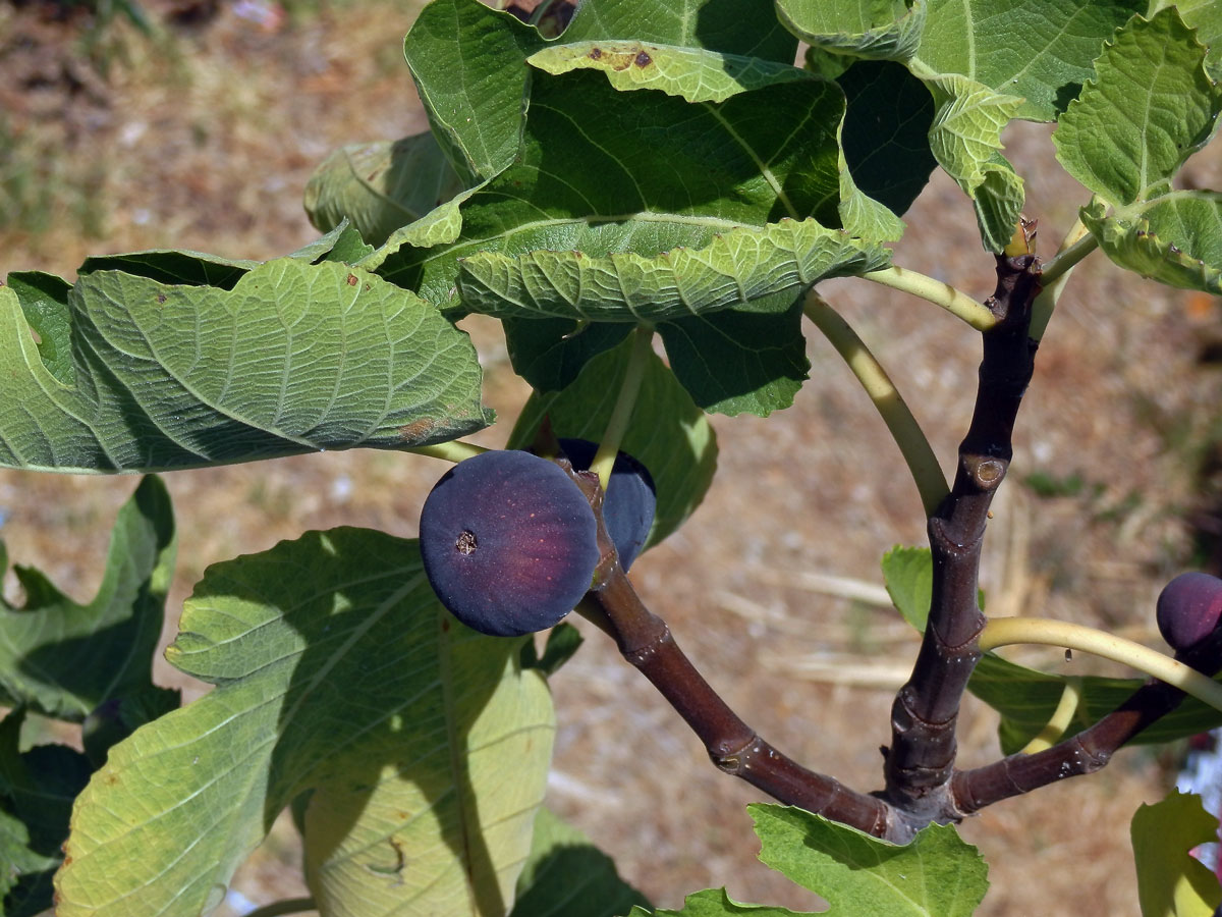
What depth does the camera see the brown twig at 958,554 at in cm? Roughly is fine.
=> 45 cm
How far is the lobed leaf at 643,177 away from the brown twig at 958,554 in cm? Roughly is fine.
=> 12 cm
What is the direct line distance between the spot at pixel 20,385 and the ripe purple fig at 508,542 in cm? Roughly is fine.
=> 12 cm
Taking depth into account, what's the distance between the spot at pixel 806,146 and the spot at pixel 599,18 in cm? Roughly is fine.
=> 6 cm
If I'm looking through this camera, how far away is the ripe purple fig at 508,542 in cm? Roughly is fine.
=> 43 cm
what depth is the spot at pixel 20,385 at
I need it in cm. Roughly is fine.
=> 40 cm
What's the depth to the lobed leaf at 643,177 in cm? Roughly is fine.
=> 44 cm
